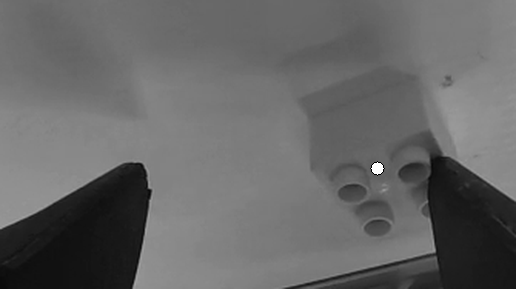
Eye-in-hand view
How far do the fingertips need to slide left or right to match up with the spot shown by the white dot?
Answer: Right by 0.9 inches
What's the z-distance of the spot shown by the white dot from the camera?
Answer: About 6.0 inches
